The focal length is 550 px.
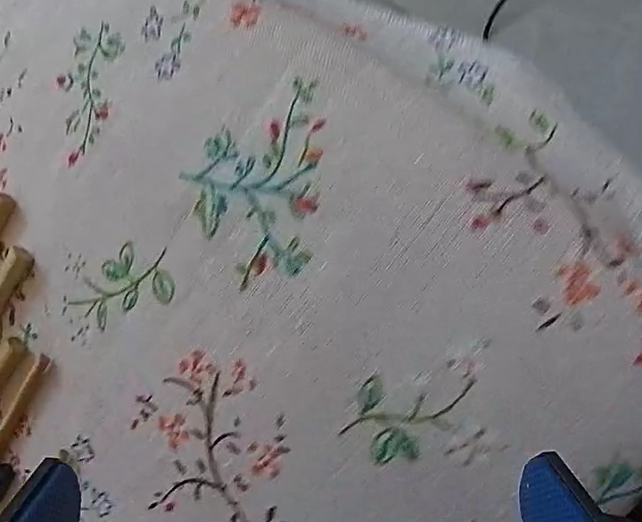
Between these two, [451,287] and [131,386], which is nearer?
[451,287]

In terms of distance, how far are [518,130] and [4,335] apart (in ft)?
0.625

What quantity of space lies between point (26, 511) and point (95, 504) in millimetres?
89

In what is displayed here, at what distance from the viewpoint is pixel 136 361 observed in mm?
157

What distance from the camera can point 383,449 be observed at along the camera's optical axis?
130 millimetres

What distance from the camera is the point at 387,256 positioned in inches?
5.28

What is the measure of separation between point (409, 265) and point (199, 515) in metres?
0.093

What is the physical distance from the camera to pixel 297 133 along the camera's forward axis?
0.145m

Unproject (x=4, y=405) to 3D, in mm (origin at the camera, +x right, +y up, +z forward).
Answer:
(-119, -52, 177)

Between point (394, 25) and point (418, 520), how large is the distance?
16.0 centimetres

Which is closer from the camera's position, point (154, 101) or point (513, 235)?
point (513, 235)

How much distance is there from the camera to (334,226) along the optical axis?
0.458ft

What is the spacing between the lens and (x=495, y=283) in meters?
0.125

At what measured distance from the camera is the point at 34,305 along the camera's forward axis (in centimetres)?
17.5

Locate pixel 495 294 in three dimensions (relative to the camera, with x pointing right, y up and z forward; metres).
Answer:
(0.041, -0.007, 0.124)

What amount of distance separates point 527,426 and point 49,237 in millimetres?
160

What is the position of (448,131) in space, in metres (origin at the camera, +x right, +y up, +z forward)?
(0.032, 0.033, 0.133)

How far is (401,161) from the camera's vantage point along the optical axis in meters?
0.135

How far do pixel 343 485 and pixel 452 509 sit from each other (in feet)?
0.094

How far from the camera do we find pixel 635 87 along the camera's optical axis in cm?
35.3

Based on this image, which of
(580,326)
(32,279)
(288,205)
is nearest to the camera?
(580,326)

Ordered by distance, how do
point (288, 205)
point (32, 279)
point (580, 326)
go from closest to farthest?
point (580, 326) < point (288, 205) < point (32, 279)

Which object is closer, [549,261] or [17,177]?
[549,261]
